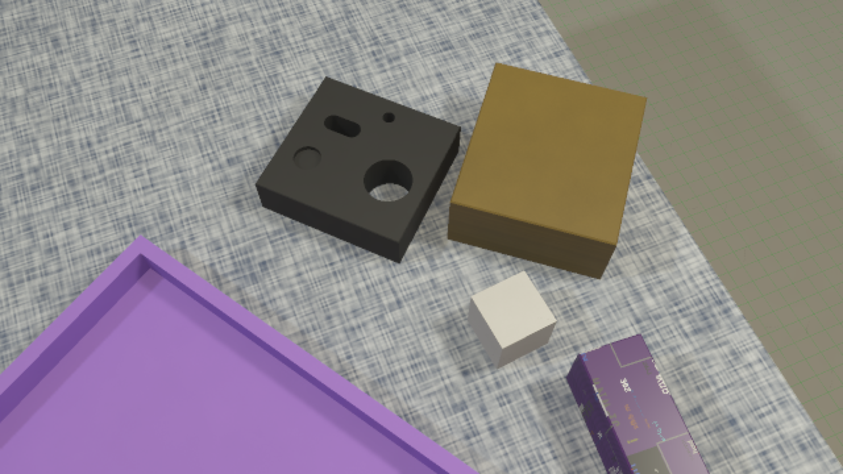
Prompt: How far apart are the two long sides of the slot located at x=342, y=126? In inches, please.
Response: 0.4

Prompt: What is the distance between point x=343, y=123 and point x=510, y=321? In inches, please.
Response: 6.1

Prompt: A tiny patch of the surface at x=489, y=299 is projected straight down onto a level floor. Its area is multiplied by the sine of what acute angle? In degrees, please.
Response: 90

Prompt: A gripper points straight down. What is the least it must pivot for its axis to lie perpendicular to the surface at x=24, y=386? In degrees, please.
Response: 89

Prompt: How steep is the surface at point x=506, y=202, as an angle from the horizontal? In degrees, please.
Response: 0

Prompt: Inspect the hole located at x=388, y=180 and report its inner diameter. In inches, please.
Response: 1.1

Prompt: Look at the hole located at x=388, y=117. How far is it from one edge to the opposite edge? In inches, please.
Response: 0.3

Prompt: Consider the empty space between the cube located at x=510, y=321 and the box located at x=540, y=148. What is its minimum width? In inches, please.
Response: 0.9

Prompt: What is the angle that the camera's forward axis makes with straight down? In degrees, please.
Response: 28

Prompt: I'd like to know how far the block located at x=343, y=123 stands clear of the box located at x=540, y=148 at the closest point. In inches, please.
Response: 0.4

